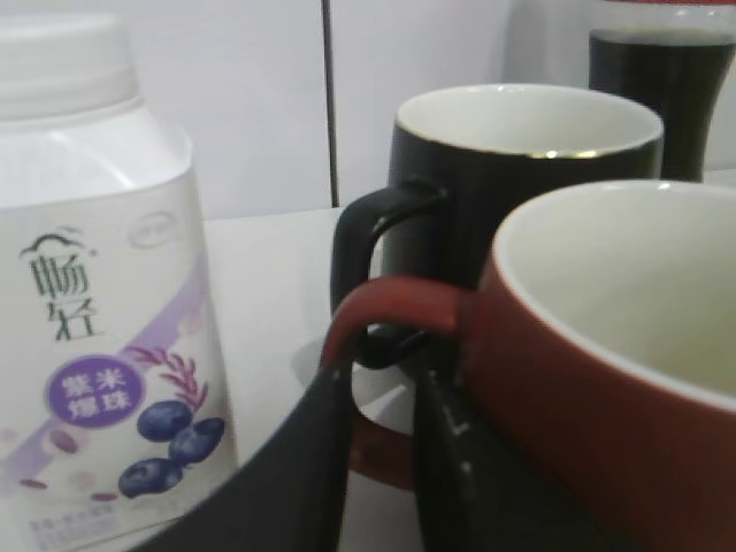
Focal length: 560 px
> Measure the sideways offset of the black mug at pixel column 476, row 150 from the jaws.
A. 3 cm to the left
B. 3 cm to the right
B
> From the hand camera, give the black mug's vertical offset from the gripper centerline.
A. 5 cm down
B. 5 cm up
B
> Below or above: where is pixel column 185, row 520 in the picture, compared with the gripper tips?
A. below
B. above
A
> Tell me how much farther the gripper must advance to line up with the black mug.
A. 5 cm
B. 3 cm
A
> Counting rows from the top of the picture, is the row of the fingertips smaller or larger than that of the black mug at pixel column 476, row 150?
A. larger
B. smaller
A
